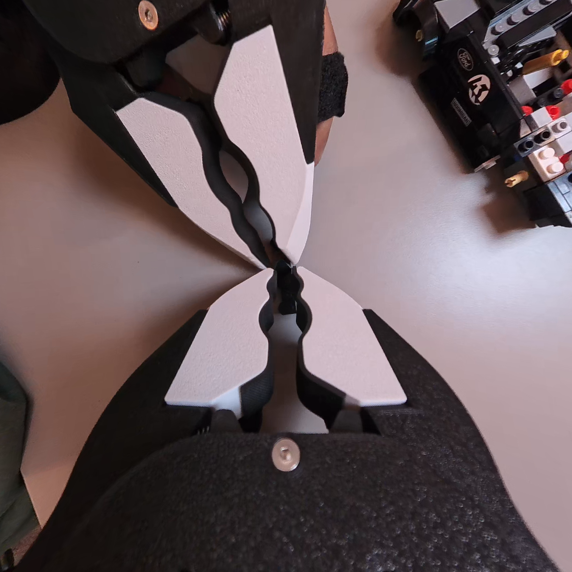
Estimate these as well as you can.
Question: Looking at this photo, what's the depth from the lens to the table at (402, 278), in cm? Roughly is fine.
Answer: 15 centimeters.

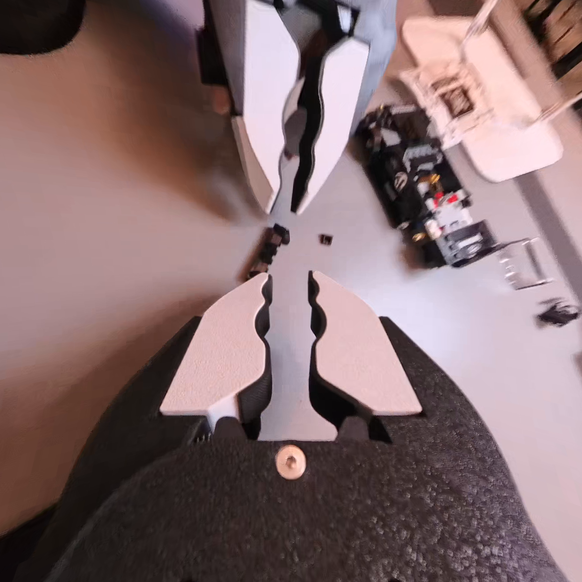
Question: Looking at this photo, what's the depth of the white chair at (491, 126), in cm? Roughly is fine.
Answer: 29 centimeters.

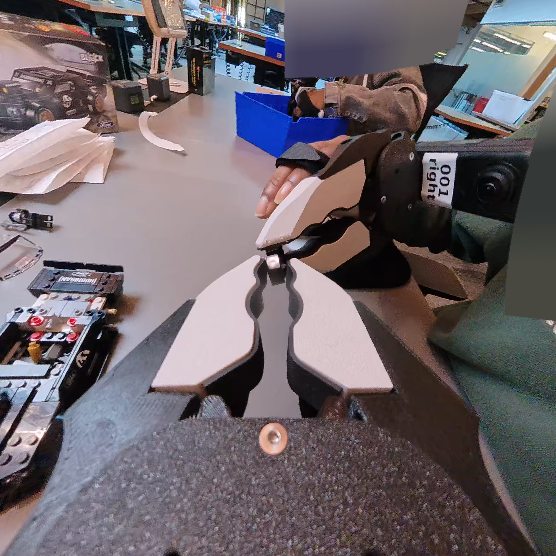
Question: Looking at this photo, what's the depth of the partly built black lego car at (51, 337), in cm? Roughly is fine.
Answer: 18 centimeters.

